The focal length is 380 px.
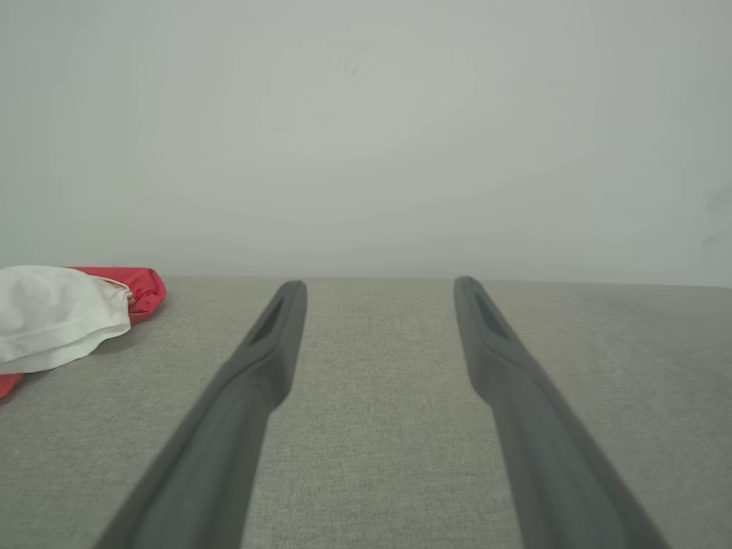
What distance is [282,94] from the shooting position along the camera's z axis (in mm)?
537

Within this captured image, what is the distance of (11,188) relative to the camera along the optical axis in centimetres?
56.7

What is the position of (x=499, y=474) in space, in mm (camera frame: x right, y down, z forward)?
(84, 127, 231)

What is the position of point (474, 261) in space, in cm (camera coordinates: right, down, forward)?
(19.7, -2.4, 66.3)

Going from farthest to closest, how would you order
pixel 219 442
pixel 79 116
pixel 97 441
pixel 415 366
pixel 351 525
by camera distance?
pixel 79 116 → pixel 415 366 → pixel 97 441 → pixel 351 525 → pixel 219 442

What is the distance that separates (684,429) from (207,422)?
347 millimetres

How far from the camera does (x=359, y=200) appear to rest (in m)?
0.605

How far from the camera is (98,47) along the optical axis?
0.498m

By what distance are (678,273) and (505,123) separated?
506 millimetres

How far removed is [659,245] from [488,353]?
81.9cm

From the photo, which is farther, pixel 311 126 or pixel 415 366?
pixel 311 126

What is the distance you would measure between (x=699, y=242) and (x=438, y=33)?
660 millimetres

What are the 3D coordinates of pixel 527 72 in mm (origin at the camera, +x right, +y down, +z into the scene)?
(247, -312, 540)

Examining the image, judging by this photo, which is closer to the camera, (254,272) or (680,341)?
(680,341)

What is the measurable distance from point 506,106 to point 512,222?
0.194 meters

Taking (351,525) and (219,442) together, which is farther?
(351,525)

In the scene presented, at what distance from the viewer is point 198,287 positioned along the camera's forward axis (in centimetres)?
44.4

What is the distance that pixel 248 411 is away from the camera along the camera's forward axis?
7.4 centimetres

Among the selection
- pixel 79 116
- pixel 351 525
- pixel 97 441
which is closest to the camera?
pixel 351 525

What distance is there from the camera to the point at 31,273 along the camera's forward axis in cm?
31.1

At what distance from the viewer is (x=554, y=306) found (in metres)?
0.428

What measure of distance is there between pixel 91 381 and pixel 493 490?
29.9 centimetres

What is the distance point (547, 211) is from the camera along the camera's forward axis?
0.634 meters
